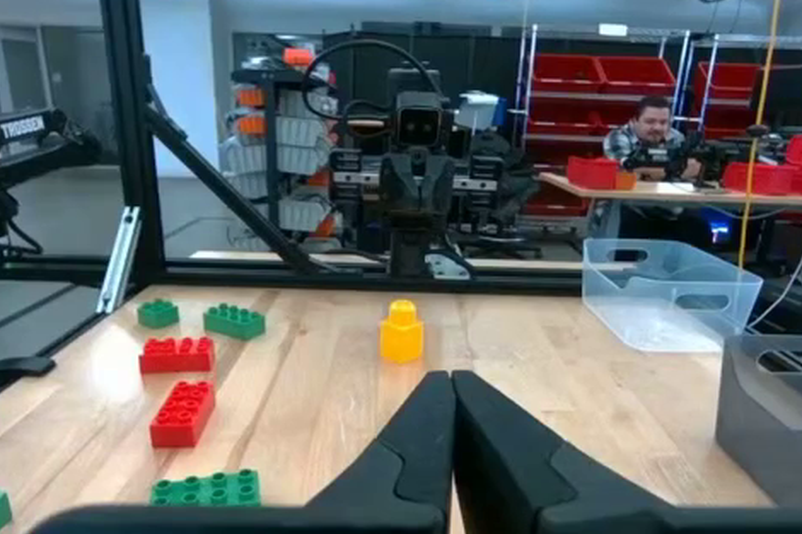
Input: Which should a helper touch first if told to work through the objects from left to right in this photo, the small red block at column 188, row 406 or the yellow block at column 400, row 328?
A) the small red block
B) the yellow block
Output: A) the small red block
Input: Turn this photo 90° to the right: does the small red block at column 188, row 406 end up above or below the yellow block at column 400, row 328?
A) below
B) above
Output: B) above
